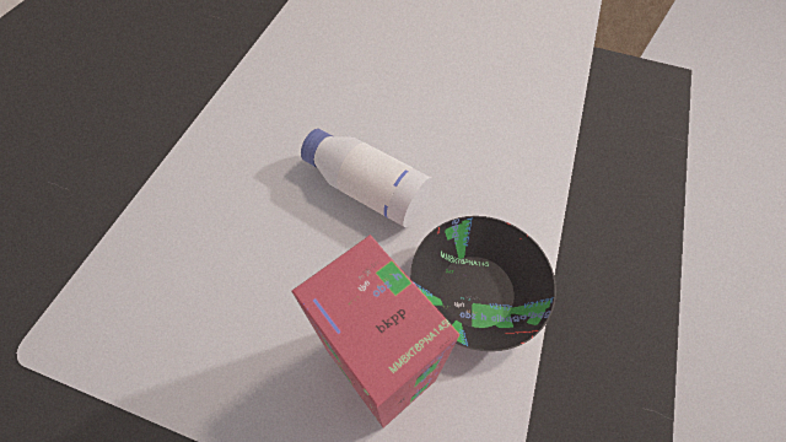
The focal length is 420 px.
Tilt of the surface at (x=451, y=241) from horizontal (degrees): 50
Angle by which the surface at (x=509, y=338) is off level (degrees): 51
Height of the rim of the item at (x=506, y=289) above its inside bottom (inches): 1.0
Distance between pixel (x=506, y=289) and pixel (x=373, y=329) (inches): 6.4
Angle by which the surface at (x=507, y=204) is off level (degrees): 0
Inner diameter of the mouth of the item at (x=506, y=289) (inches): 3.8
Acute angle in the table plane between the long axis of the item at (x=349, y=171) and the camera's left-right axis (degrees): 33
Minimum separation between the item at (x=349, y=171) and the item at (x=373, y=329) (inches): 2.5
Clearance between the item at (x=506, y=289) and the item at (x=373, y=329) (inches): 0.6
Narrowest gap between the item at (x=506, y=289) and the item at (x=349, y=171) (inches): 0.8
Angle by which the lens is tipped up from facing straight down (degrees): 30
